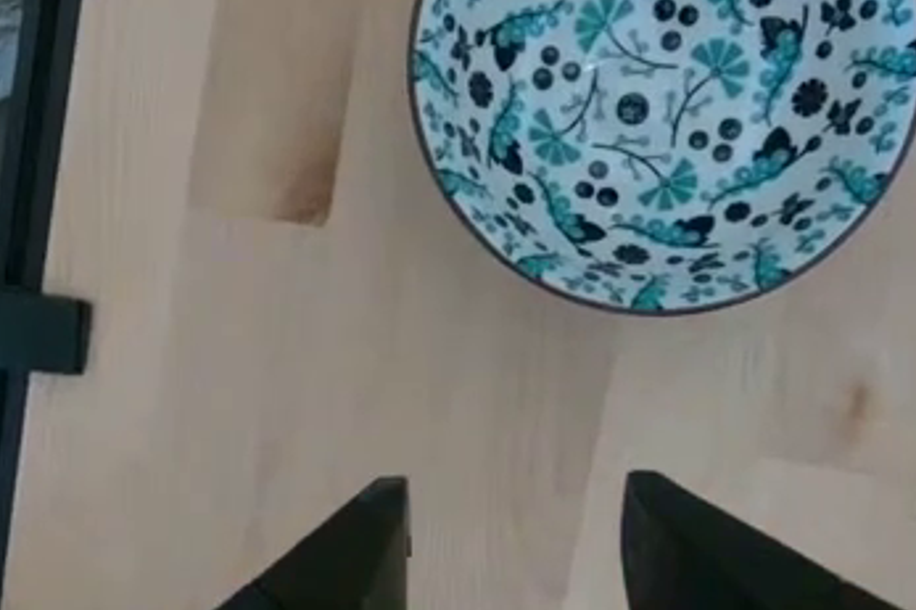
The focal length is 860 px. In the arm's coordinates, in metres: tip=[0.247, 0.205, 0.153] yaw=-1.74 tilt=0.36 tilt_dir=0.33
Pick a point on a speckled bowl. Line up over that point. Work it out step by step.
Speckled bowl: at (674, 83)
Going straight down, the gripper lands at: (553, 401)
Error right in the image ≈ 0.033 m
Error up in the image ≈ 0.092 m
Image right, in the arm's axes = (cos(yaw), sin(yaw)) = (cos(-1.74), sin(-1.74)) = (-0.168, -0.986)
Image up, in the arm's axes = (-sin(yaw), cos(yaw)) = (0.986, -0.168)
Move = error right × image right + error up × image up = 0.033 × (-0.168, -0.986) + 0.092 × (0.986, -0.168) = (0.085, -0.048) m
Target = tip + move = (0.247, 0.205) + (0.085, -0.048) = (0.332, 0.157) m
Distance to move = √(0.085² + (-0.048)²) = 0.098 m
Lined up to begin with (within 0.02 m)? 0.098 ≥ 0.02, so no
